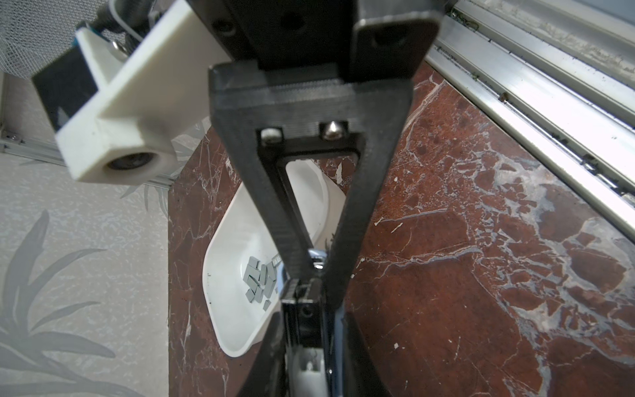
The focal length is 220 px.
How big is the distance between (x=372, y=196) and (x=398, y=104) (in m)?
0.028

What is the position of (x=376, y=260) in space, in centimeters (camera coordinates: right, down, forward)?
(6.5, 6.5, 24.4)

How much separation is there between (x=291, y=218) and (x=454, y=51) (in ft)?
0.868

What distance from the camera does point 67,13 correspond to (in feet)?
1.398

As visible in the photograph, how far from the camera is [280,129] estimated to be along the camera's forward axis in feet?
0.241

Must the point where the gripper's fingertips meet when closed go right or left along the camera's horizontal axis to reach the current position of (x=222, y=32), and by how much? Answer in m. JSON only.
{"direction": "left", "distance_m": 0.027}

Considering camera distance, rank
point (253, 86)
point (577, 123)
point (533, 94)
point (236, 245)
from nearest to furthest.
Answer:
point (253, 86) < point (577, 123) < point (533, 94) < point (236, 245)

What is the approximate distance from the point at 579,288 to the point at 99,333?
757mm

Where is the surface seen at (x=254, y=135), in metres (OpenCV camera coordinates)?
(-0.020, -0.019, 0.073)

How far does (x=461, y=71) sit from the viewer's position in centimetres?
22.8

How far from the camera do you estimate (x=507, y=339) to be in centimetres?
16.7

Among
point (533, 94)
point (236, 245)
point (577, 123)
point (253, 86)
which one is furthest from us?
point (236, 245)

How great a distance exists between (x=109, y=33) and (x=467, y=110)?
269mm

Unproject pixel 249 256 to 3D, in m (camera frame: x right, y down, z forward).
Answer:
(-0.114, 0.094, 0.380)

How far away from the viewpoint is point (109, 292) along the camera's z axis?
20.85 inches

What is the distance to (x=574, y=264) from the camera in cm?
15.4

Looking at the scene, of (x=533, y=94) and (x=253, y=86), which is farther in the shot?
(x=533, y=94)

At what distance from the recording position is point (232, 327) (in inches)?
12.01

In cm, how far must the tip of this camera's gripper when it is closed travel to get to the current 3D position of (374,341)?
17.0

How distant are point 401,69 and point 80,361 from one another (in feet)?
2.320

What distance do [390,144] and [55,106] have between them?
13.0 centimetres

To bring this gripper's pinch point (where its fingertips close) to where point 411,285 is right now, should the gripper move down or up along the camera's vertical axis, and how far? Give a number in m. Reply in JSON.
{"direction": "down", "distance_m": 0.029}

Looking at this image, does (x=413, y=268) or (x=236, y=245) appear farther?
(x=236, y=245)

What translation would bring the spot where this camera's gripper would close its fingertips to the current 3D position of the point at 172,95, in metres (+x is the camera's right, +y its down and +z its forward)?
(-0.061, -0.092, 0.001)

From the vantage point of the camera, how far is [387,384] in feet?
0.697

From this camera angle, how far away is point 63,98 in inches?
3.46
